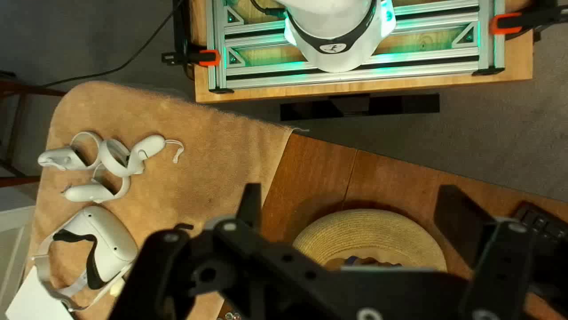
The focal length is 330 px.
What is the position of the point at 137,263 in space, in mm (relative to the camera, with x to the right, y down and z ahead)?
(-44, 30, 96)

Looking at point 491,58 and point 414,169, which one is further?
point 414,169

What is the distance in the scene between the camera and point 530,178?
1.191m

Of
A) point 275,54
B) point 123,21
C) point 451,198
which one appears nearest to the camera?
point 451,198

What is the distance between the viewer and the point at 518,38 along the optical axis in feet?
1.682

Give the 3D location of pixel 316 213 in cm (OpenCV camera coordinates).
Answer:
(6.2, 11.0, 68.5)

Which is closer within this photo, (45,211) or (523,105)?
(45,211)

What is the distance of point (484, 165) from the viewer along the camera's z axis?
1.223 meters

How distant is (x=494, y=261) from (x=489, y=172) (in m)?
1.331

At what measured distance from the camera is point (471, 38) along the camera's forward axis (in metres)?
0.512

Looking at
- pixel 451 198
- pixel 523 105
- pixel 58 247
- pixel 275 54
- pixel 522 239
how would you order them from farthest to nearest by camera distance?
pixel 523 105
pixel 58 247
pixel 275 54
pixel 451 198
pixel 522 239

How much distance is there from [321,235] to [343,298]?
0.524 metres

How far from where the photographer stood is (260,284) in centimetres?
9.3

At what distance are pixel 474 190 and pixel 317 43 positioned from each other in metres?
0.412

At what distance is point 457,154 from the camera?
124.2cm

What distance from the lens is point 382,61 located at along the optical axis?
541 millimetres

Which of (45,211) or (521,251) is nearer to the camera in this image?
(521,251)

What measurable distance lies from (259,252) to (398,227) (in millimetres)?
540

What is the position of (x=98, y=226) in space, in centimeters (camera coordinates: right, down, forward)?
(-42.3, 14.8, 73.5)

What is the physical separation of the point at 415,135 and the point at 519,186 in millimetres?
411

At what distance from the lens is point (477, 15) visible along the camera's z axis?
49.9 cm

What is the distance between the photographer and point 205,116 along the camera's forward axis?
72.5cm

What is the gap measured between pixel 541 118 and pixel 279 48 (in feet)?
3.580
